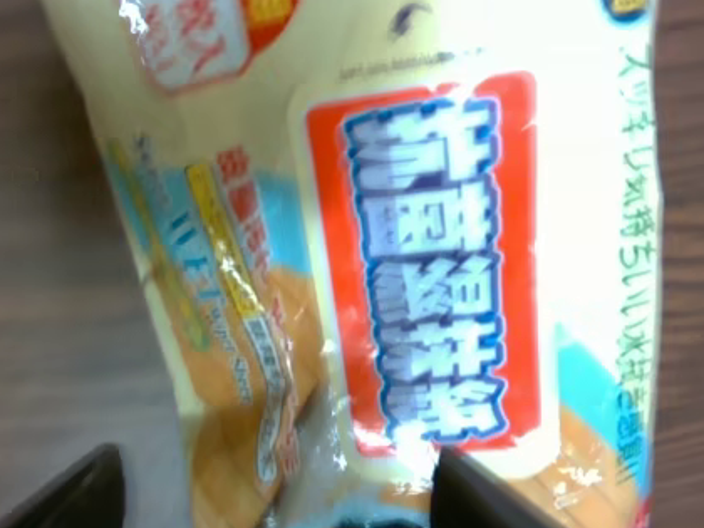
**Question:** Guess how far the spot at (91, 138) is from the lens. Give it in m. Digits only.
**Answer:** 0.118

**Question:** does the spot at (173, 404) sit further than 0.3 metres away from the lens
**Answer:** No

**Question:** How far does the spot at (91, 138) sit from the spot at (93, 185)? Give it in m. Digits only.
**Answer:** 0.011

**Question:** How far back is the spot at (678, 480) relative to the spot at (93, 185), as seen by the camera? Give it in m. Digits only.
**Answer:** 0.091

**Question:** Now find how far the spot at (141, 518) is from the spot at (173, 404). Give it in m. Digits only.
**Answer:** 0.041

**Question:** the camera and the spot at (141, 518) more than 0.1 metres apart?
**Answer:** Yes

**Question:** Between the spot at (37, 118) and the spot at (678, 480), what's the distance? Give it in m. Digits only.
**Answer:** 0.239

